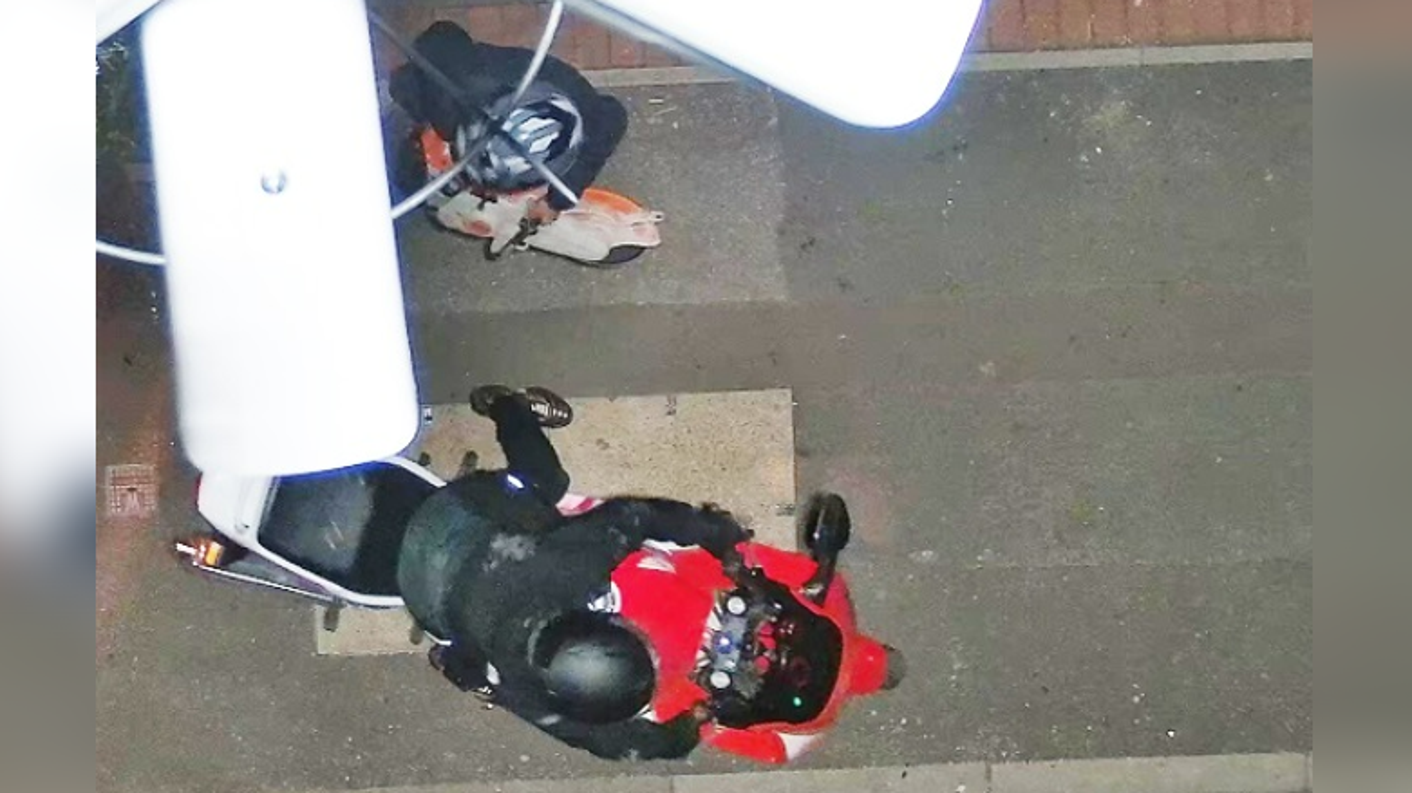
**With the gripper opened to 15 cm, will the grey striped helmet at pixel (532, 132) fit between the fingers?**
No

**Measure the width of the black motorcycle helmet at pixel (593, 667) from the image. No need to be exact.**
I'd say 25 cm.

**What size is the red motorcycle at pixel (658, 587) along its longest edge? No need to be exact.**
That's around 183 cm.

